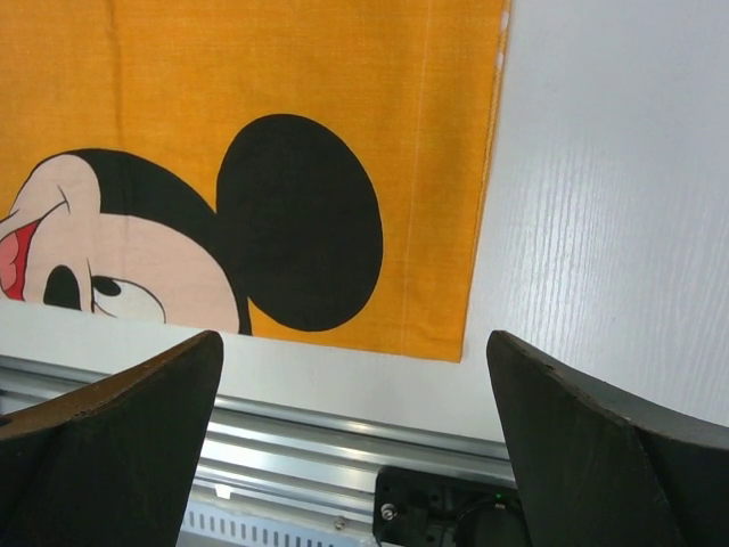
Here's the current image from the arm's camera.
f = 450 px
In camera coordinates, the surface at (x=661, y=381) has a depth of 12.2 in.
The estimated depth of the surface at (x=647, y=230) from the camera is 11.4 in.
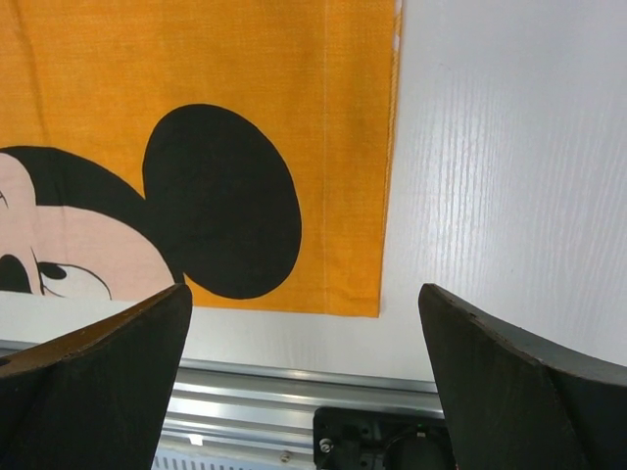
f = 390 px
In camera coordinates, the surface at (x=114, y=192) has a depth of 12.9 in.
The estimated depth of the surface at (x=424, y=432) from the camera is 13.5 in.
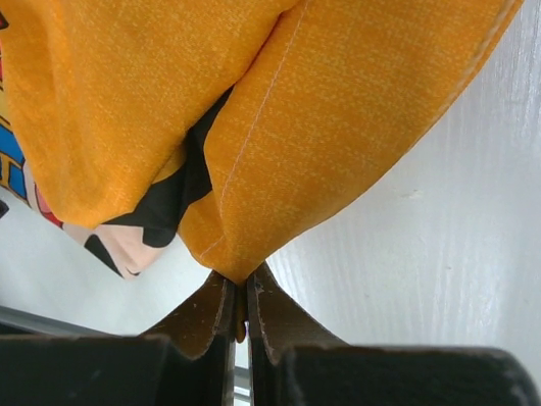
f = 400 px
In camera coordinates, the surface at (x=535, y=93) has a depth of 5.7 in.
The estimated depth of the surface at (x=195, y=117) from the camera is 5.1 in.
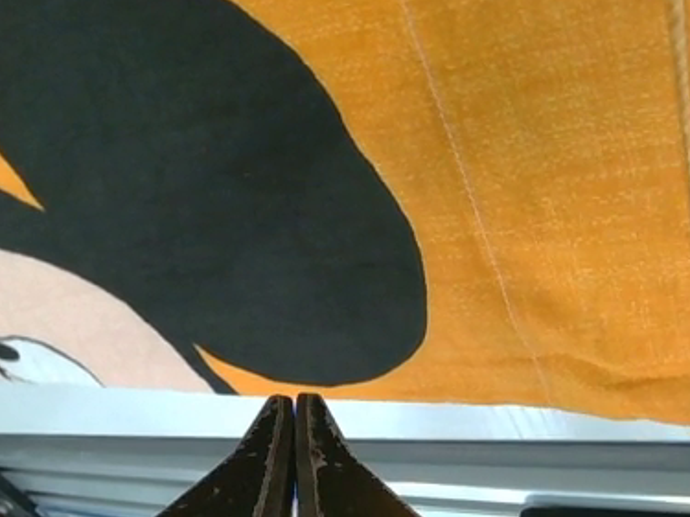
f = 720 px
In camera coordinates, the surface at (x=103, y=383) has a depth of 13.0 in.
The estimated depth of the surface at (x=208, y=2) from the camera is 6.4 in.
